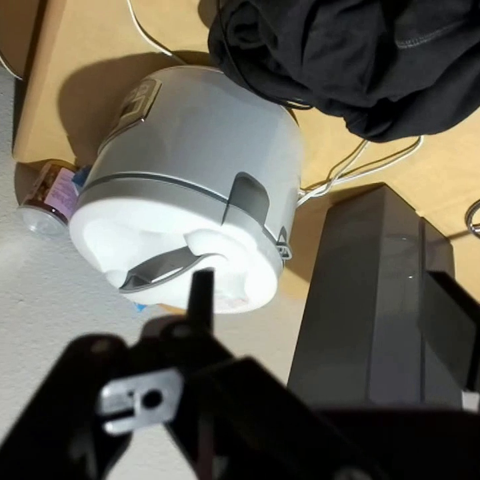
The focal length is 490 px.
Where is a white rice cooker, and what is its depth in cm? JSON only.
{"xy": [188, 197], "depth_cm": 49.3}
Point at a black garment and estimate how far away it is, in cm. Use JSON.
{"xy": [396, 64], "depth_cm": 37.5}
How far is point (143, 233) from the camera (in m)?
0.53
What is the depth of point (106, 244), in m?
0.58
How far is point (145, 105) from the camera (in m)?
0.58
